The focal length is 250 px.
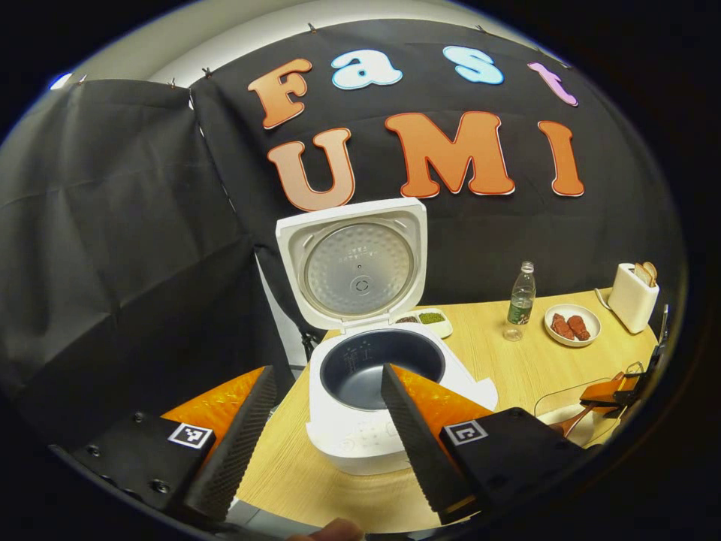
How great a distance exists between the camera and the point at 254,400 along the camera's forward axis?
9.4cm

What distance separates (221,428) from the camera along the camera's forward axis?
64 millimetres

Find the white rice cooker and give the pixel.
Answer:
(366,428)

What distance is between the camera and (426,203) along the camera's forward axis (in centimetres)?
67.6

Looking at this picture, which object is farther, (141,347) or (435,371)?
(141,347)

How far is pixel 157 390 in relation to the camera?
390 mm

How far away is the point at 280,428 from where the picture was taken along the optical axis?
37.7cm

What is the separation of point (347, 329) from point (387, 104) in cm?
72.4

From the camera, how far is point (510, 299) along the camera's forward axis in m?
0.699

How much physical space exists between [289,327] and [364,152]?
983 millimetres

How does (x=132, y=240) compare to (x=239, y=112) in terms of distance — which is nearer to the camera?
(x=132, y=240)

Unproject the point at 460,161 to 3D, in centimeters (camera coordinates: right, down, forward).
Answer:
(29.7, -34.3, 57.6)

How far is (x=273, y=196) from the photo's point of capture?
2.887ft

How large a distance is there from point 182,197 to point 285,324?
2.749ft

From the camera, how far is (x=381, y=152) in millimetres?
648

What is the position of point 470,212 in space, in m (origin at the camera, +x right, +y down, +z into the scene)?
(0.331, -0.192, 0.641)

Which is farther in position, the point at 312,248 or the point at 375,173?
the point at 375,173

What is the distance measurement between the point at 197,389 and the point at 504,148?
4.076ft

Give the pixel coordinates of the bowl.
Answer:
(562, 409)
